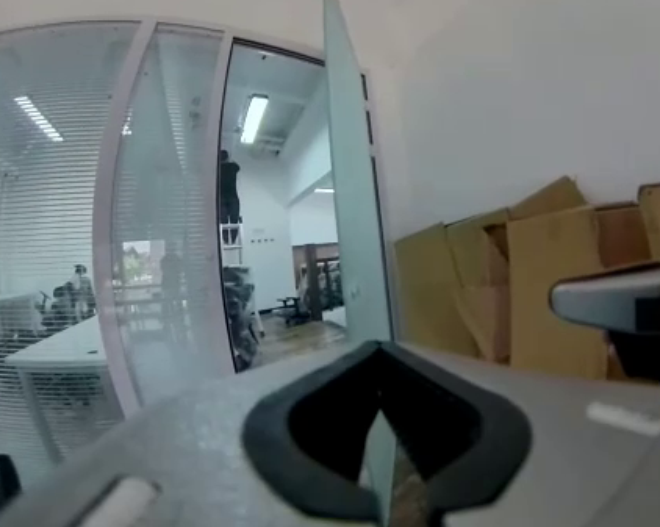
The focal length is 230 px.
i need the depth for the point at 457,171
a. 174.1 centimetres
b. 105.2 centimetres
b.
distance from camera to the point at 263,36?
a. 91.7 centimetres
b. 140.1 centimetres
a.
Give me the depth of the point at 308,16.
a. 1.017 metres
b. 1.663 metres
a.
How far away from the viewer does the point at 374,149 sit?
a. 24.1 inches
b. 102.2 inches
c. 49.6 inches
c.
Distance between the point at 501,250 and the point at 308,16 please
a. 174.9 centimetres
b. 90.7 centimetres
a.
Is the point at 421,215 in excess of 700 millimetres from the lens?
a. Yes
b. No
a.
